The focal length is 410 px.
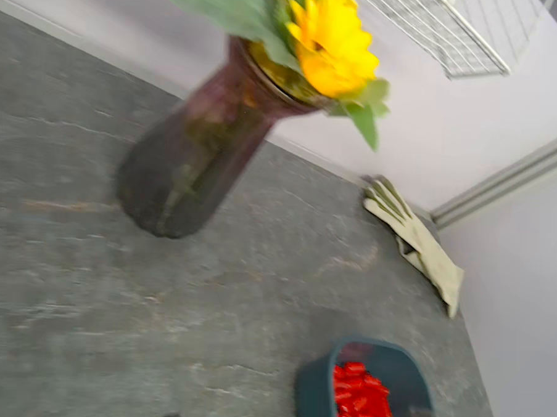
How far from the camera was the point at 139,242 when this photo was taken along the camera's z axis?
402 millimetres

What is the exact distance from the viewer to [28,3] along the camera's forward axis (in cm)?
44.4

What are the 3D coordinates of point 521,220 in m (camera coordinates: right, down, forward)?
(0.461, 0.020, 0.778)

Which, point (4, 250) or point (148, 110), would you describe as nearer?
point (4, 250)

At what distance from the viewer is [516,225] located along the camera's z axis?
78.4 cm

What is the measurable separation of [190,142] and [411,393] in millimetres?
366

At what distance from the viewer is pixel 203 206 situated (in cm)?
39.3

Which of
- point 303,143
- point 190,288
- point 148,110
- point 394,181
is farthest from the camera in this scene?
point 394,181

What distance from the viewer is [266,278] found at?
0.485 m

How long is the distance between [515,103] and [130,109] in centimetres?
58.3

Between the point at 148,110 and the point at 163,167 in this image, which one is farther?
the point at 148,110

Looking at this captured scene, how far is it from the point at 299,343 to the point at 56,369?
0.248 meters

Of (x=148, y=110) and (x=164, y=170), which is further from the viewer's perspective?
(x=148, y=110)

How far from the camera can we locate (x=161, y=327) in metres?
0.378

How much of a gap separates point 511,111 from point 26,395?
0.727 meters

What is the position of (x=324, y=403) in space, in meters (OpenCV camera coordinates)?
(0.043, 0.168, 0.383)

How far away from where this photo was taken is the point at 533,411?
0.672m

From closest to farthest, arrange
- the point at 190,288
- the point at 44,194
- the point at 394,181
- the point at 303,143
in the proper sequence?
the point at 44,194, the point at 190,288, the point at 303,143, the point at 394,181

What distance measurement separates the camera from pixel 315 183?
2.088 feet

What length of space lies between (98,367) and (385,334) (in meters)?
0.384

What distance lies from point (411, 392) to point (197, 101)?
0.386 metres

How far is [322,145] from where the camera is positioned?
66.6cm

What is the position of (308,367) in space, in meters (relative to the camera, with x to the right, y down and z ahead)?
(0.032, 0.154, 0.433)
